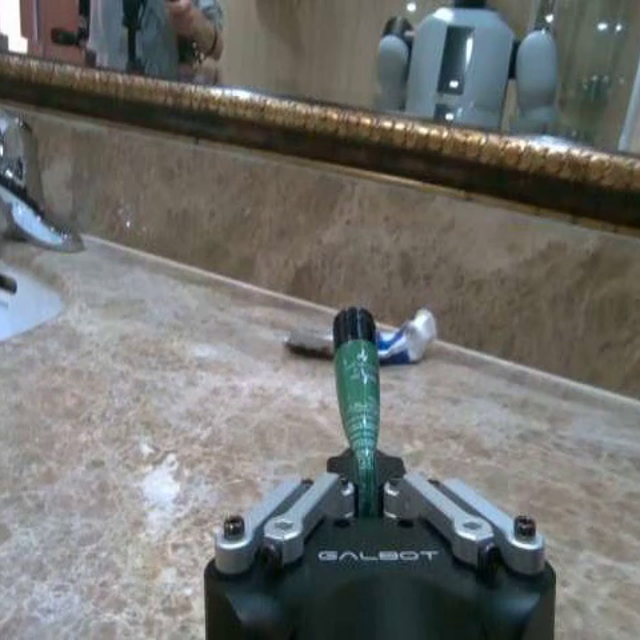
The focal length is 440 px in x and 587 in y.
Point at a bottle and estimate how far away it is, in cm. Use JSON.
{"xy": [358, 388], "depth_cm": 22.4}
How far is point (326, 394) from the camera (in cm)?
35.1
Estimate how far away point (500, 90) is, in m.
1.214
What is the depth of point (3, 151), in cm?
53.4
